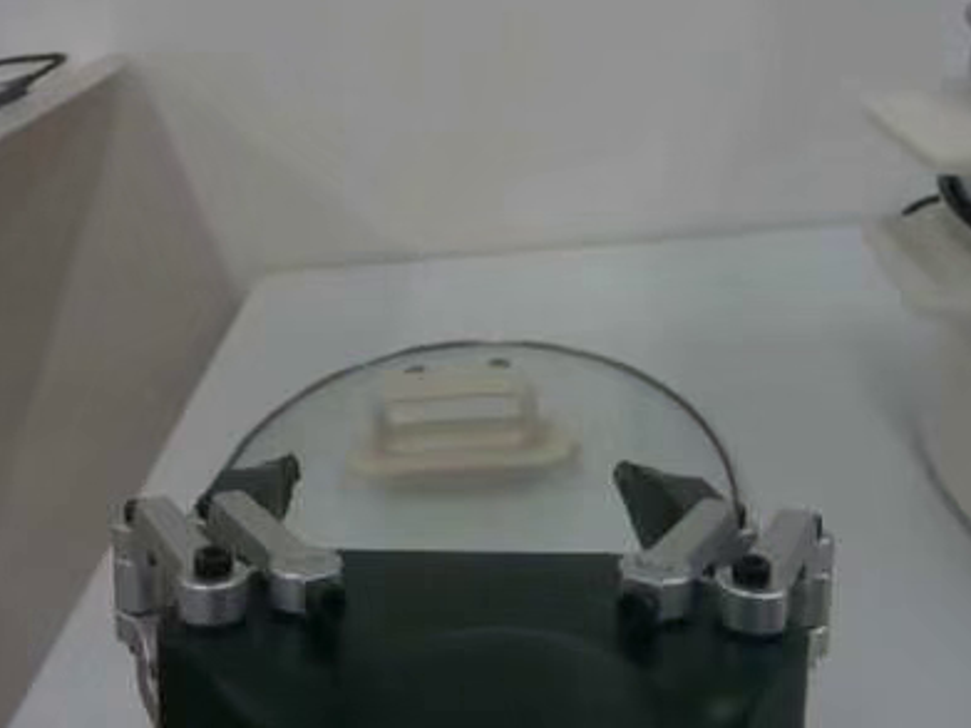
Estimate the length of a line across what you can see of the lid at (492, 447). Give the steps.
Actual span ~ 27.5 cm
Edges: (242, 447), (721, 447)
Span in pixels = 721 - 242 = 479 px
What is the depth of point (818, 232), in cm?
63.1
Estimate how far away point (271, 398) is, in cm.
53.6
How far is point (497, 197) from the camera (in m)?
0.668
